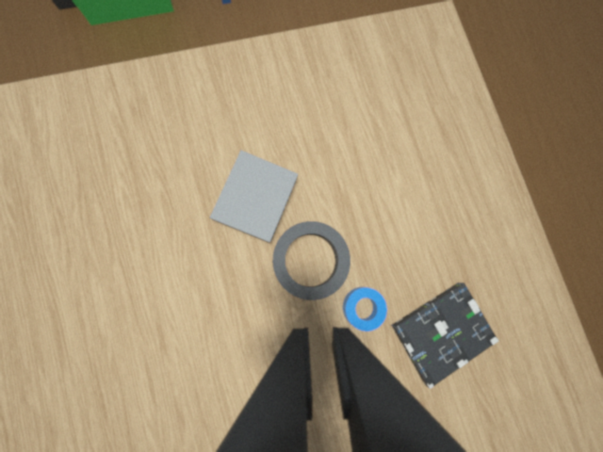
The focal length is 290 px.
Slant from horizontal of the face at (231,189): 0°
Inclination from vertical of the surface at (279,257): 90°
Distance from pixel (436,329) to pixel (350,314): 0.130 metres
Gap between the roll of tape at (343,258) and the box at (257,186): 0.009 metres
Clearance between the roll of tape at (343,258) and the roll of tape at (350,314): 0.019 metres
